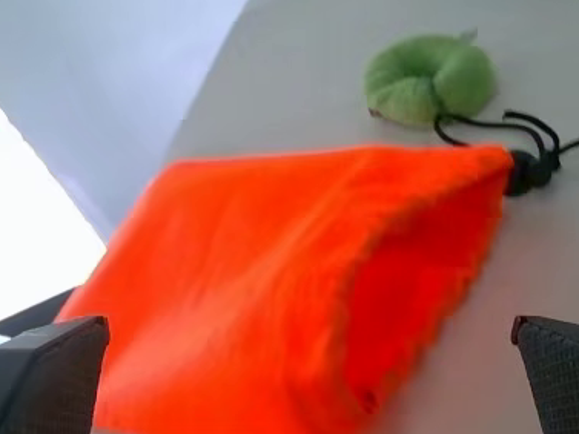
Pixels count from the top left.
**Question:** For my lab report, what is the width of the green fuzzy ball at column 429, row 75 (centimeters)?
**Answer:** The green fuzzy ball at column 429, row 75: about 6.6 cm.

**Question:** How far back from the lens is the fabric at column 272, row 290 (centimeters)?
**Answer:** Close to 18.9 cm.

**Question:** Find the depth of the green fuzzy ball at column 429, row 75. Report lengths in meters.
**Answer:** 0.302 m, roughly.

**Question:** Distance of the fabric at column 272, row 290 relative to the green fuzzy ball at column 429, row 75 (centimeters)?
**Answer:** About 17.6 cm.

